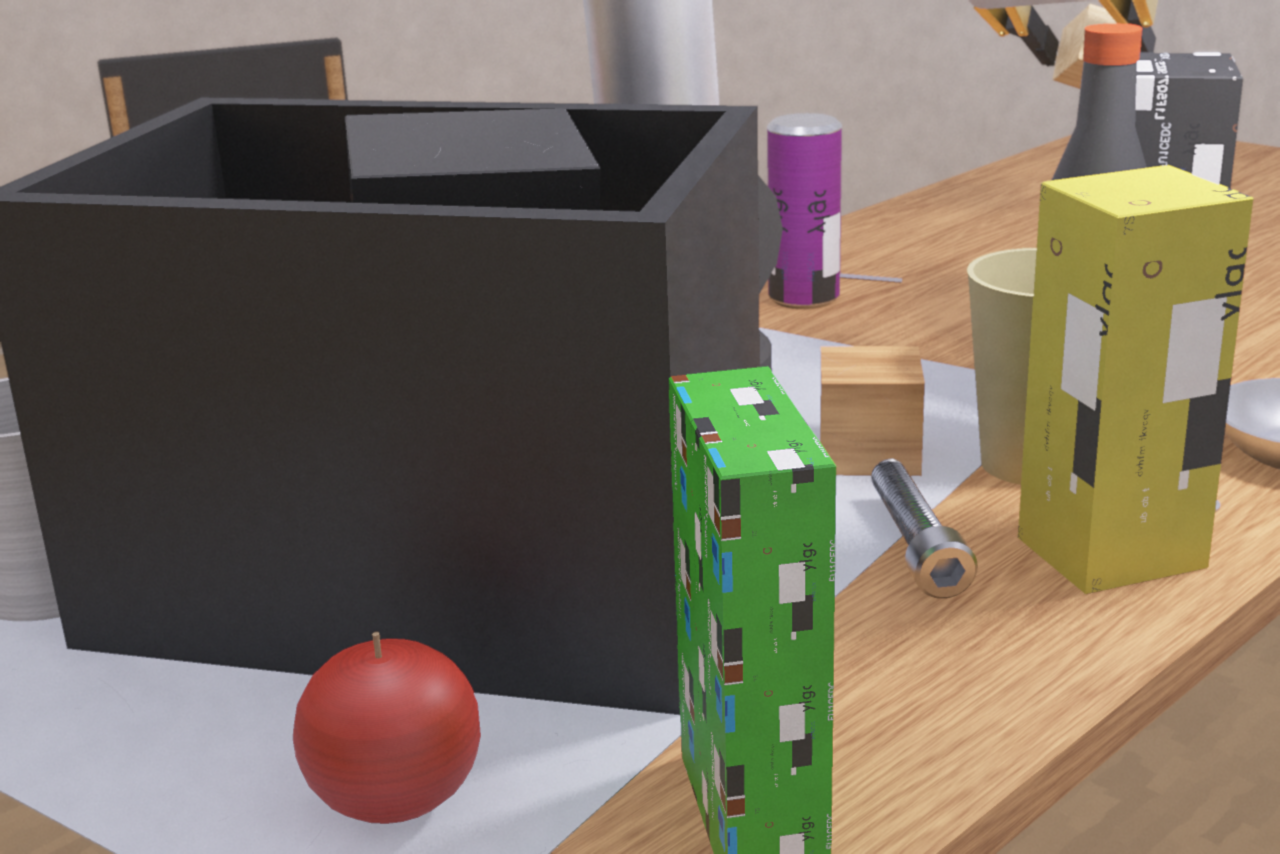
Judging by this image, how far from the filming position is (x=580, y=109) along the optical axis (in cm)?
77.5

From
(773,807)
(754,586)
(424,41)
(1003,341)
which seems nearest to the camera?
(754,586)

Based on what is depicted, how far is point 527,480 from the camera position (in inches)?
25.56

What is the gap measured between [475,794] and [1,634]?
0.281 metres

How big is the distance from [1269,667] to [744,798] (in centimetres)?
205.2

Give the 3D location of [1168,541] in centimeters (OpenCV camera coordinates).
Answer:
(25.7, 5.6, 76.3)

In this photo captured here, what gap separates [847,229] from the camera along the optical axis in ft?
4.349

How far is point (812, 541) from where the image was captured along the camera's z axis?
517 millimetres

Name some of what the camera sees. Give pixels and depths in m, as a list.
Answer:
- bolt (927, 540): 0.754 m

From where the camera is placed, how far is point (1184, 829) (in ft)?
6.691

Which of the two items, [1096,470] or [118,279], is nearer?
[118,279]

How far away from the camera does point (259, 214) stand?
0.629 m

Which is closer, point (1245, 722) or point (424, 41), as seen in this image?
point (1245, 722)

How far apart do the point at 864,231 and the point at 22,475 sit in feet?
2.533

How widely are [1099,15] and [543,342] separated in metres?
0.643

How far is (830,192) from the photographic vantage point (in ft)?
3.654

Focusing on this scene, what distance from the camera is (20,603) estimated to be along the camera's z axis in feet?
2.526

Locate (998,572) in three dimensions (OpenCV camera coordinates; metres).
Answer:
(0.179, 0.072, 0.783)
